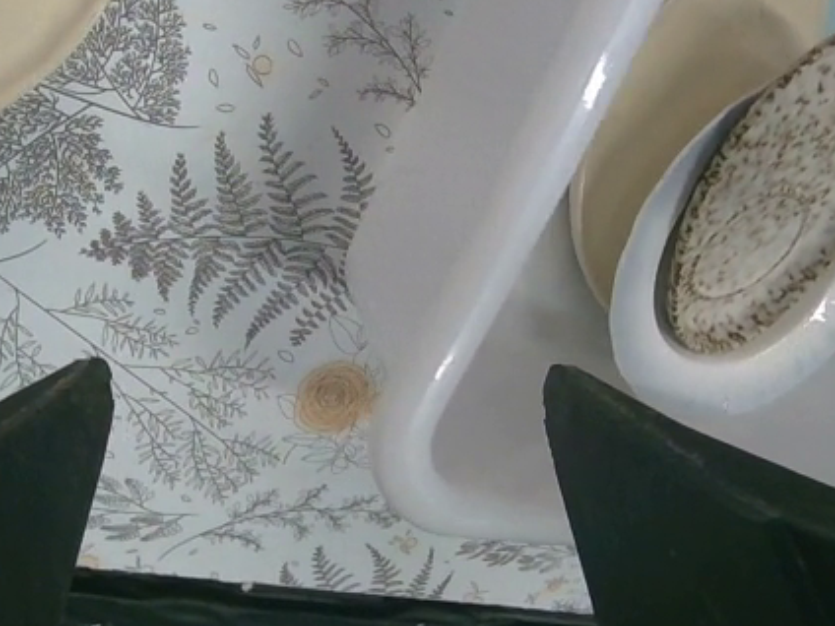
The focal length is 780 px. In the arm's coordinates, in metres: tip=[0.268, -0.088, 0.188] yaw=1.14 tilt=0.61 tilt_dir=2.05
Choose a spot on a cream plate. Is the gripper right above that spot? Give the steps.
Cream plate: pixel (745, 16)
Where the gripper would land: (156, 165)
Gap right in the image ≈ 0.267 m
Gap up in the image ≈ 0.049 m
Image right, in the arm's axes = (cos(yaw), sin(yaw)) = (cos(1.14), sin(1.14)) = (0.418, 0.909)
Image up, in the arm's axes = (-sin(yaw), cos(yaw)) = (-0.909, 0.418)
Move = gap right × image right + gap up × image up = 0.267 × (0.418, 0.909) + 0.049 × (-0.909, 0.418) = (0.067, 0.263) m
Goal = tip + move = (0.268, -0.088) + (0.067, 0.263) = (0.335, 0.175) m
Distance to move = √(0.067² + 0.263²) = 0.271 m
Lined up (within 0.02 m)? 0.271 ≥ 0.02, so no
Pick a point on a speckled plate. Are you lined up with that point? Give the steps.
Speckled plate: pixel (792, 184)
Where the gripper would land: (156, 165)
Gap right in the image ≈ 0.279 m
Gap up in the image ≈ -0.021 m
Image right, in the arm's axes = (cos(yaw), sin(yaw)) = (cos(1.14), sin(1.14)) = (0.418, 0.909)
Image up, in the arm's axes = (-sin(yaw), cos(yaw)) = (-0.909, 0.418)
Move = gap right × image right + gap up × image up = 0.279 × (0.418, 0.909) + (-0.021) × (-0.909, 0.418) = (0.136, 0.245) m
Goal = tip + move = (0.268, -0.088) + (0.136, 0.245) = (0.404, 0.157) m
Distance to move = √(0.136² + 0.245²) = 0.280 m
Lined up (within 0.02 m)? 0.280 ≥ 0.02, so no
